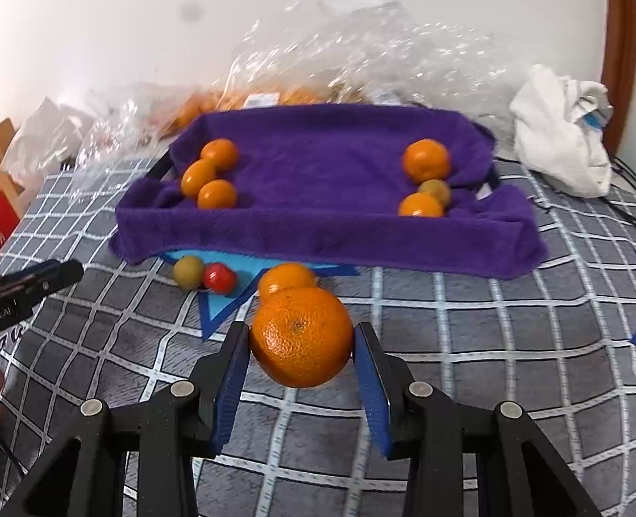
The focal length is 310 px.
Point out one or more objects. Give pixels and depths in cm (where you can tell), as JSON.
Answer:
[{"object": "greenish fruit", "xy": [188, 272], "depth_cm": 20.2}, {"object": "purple towel", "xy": [326, 231], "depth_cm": 20.4}, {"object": "red fruit", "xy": [220, 277], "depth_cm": 19.6}, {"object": "white cloth", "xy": [562, 135]}]

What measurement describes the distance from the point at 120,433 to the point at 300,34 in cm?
49.9

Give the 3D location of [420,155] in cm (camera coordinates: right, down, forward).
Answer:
(8.9, -8.7, 24.7)

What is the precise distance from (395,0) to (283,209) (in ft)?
1.353

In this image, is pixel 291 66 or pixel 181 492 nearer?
pixel 181 492

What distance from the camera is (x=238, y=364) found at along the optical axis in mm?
95

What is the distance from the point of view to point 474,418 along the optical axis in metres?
0.069

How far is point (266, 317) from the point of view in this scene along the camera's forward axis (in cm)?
11.3

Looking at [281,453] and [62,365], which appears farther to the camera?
[62,365]

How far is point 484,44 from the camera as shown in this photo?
30.1 cm

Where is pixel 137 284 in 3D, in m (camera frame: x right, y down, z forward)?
(-0.142, 0.021, 0.214)

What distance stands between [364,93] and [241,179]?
203mm

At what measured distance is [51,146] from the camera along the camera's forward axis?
0.412 m

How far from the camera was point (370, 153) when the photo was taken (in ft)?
1.011

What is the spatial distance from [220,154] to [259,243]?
13.3 cm

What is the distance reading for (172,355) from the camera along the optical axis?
17.2 cm

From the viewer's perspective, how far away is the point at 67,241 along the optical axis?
257 mm

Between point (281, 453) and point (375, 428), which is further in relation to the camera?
point (281, 453)
